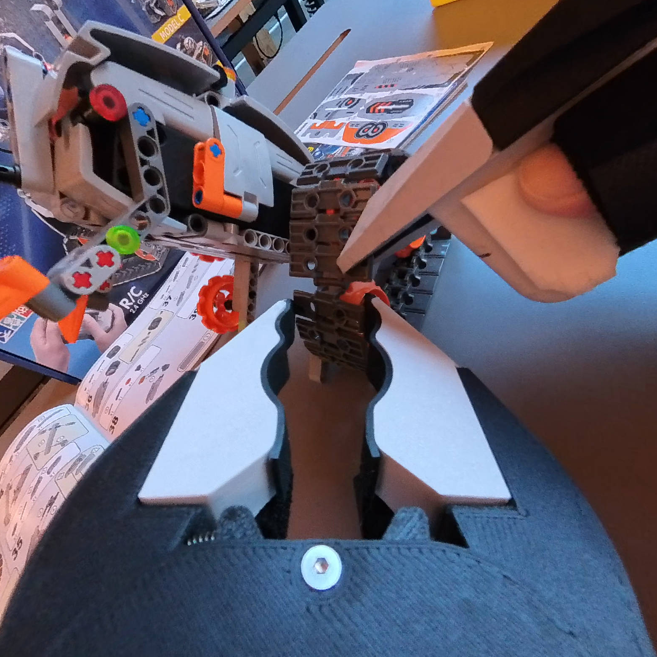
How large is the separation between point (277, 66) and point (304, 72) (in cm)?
11.4

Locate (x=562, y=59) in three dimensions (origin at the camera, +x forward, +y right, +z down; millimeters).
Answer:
(69, 48, -55)

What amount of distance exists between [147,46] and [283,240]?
0.246 feet

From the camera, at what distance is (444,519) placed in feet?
0.204

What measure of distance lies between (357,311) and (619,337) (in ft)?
0.337

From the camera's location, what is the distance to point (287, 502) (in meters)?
0.159

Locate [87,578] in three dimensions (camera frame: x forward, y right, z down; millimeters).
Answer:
(53, -37, 39)

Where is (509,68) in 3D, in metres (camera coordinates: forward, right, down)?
(0.073, 0.039, -0.056)

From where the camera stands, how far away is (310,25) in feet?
1.890

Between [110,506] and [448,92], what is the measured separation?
0.332m

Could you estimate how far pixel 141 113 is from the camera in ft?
0.324

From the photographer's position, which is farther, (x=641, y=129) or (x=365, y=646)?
(x=641, y=129)

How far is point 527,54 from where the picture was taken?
0.230ft

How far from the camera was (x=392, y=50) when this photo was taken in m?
0.371

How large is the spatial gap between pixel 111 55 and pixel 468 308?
16.4 cm

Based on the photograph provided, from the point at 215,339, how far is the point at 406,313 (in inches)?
5.70

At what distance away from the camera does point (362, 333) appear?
0.134m

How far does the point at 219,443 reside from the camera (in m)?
0.073

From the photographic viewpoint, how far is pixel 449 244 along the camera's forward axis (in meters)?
0.194
